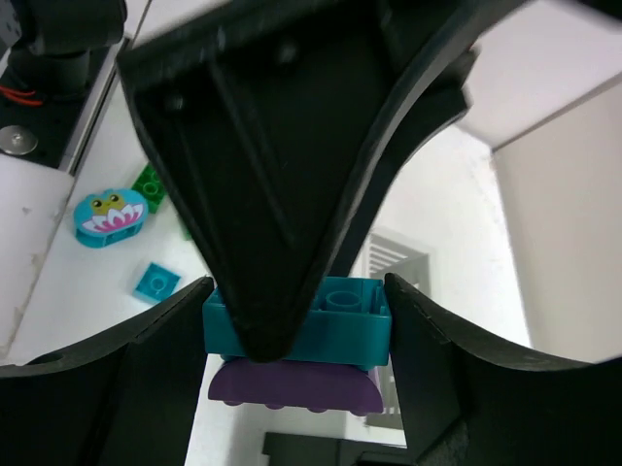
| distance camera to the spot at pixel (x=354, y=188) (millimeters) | 92 |
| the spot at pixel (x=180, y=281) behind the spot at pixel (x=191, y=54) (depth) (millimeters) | 299 |
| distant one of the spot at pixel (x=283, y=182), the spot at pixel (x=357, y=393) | spot at pixel (x=357, y=393) |
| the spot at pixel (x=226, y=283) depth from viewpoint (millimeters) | 104 |
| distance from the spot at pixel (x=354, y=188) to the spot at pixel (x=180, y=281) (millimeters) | 328 |
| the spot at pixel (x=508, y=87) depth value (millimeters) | 710 |
